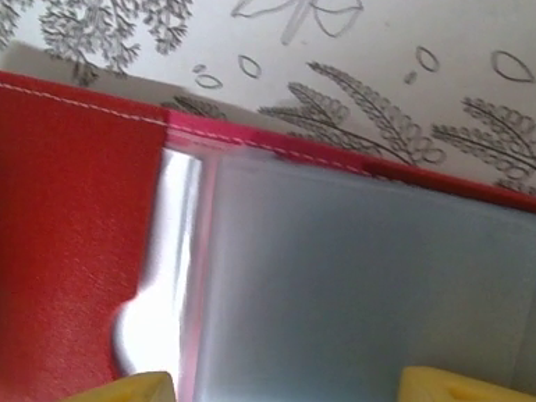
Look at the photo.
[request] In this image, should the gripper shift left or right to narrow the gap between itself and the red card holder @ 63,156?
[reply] Left.
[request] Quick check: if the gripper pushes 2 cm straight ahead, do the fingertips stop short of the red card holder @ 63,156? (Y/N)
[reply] Y.
